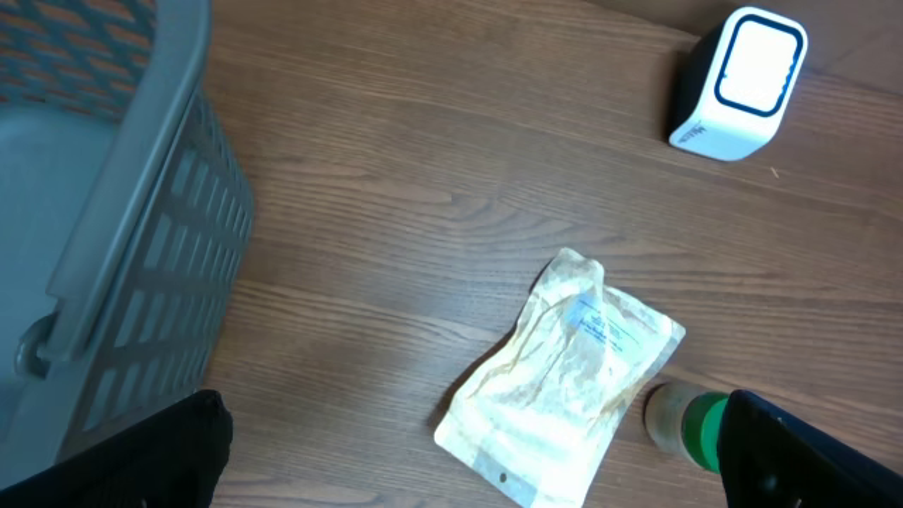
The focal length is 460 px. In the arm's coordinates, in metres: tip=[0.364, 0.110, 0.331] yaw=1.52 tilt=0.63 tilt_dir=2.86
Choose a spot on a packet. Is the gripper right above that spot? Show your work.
Packet: pixel (541, 404)
Spot straight below the gripper: (391, 348)
Error right in the image ≈ 0.135 m
Error up in the image ≈ -0.049 m
Image right, in the arm's axes = (cos(yaw), sin(yaw)) = (cos(1.52), sin(1.52)) = (0.051, 0.999)
Image up, in the arm's axes = (-sin(yaw), cos(yaw)) = (-0.999, 0.051)
Move = error right × image right + error up × image up = 0.135 × (0.051, 0.999) + (-0.049) × (-0.999, 0.051) = (0.056, 0.132) m
New position = tip + move = (0.364, 0.110) + (0.056, 0.132) = (0.420, 0.242) m
Distance to move = √(0.056² + 0.132²) = 0.143 m
Lined up (within 0.02 m)? 0.143 ≥ 0.02, so no
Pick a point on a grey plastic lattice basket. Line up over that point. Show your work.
Grey plastic lattice basket: pixel (127, 202)
Spot straight below the gripper: (391, 348)
Error right in the image ≈ -0.103 m
Error up in the image ≈ 0.061 m
Image right, in the arm's axes = (cos(yaw), sin(yaw)) = (cos(1.52), sin(1.52)) = (0.051, 0.999)
Image up, in the arm's axes = (-sin(yaw), cos(yaw)) = (-0.999, 0.051)
Move = error right × image right + error up × image up = -0.103 × (0.051, 0.999) + 0.061 × (-0.999, 0.051) = (-0.066, -0.100) m
New position = tip + move = (0.364, 0.110) + (-0.066, -0.100) = (0.298, 0.010) m
Distance to move = √((-0.066)² + (-0.100)²) = 0.120 m
Lined up before the move (within 0.02 m)? 0.120 ≥ 0.02, so no
